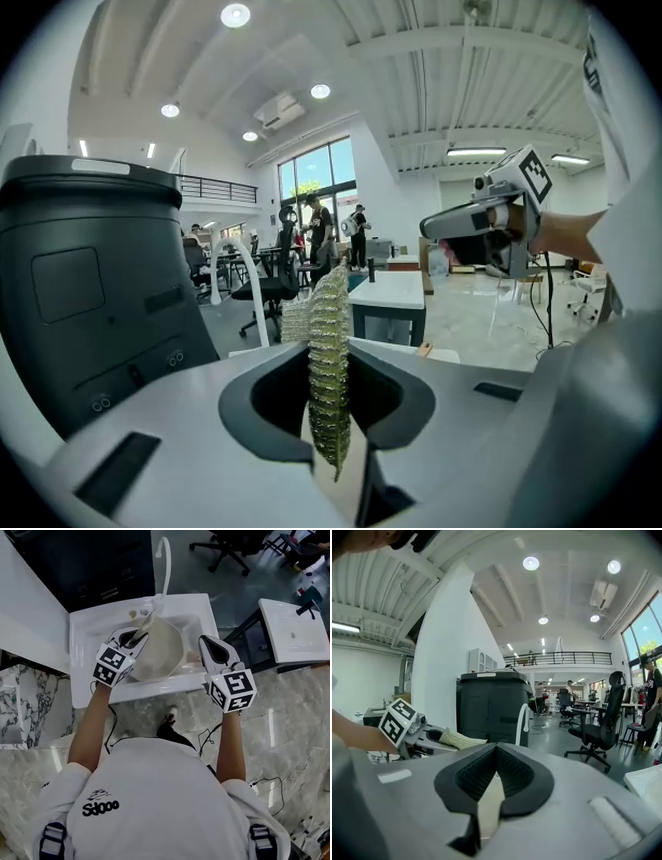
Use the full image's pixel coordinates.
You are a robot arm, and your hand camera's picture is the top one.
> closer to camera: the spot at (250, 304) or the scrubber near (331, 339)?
scrubber near (331, 339)
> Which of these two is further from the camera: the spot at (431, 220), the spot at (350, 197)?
spot at (350, 197)
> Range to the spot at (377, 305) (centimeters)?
81
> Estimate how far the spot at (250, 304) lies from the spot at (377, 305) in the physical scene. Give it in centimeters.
203
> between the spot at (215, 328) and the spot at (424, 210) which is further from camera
spot at (424, 210)
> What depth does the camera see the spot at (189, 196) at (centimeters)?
385
